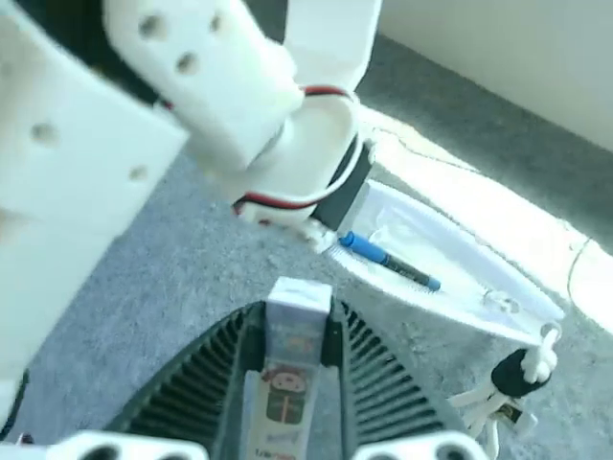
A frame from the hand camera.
Q1. Quick check: how far is the small white printed block at 285,384 from the point at 78,203 in mm? A rough figure will do. Tell me briefly.
A1. About 74 mm, straight-line.

Q2. Tell me how far into the scene the small white printed block at 285,384 sits, measured from the camera. Report lengths in mm. A rough figure will do. Tell me briefly.
A2. I'd estimate 126 mm.

Q3. So which is further, the point at 497,236 or the point at 175,175? Tell me briefly.
A3. The point at 175,175 is further away.

Q4. Distance from the point at 421,313 to the point at 525,157 in mm? A rough figure will do. Tell me briefly.
A4. I'd say 213 mm.

Q5. Depth to the point at 525,157, please. Report lengths in mm. A rough figure will do. Tell me briefly.
A5. About 452 mm from the camera.

Q6. In terms of distance from the camera, by what margin does the point at 380,89 exceed the point at 58,57 in mm? A rough figure will do. Tell me briefly.
A6. 452 mm.

